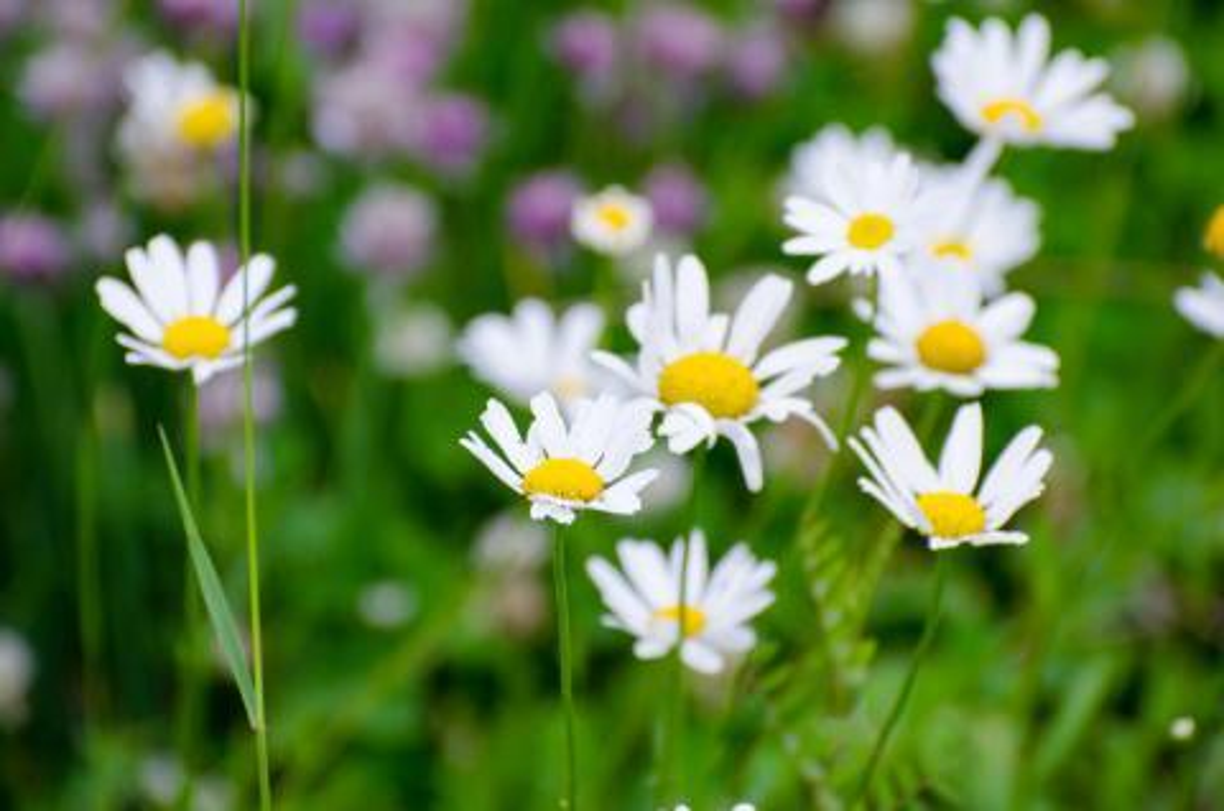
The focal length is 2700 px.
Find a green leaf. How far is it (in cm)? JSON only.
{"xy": [212, 590], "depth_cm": 39.4}
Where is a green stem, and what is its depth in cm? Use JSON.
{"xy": [845, 419], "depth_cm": 42.0}
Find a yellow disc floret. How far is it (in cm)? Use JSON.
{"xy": [710, 383], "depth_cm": 41.5}
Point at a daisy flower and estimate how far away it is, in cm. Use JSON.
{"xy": [720, 363], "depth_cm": 42.1}
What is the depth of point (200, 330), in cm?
42.6
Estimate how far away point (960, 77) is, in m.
0.484
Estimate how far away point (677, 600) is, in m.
0.443
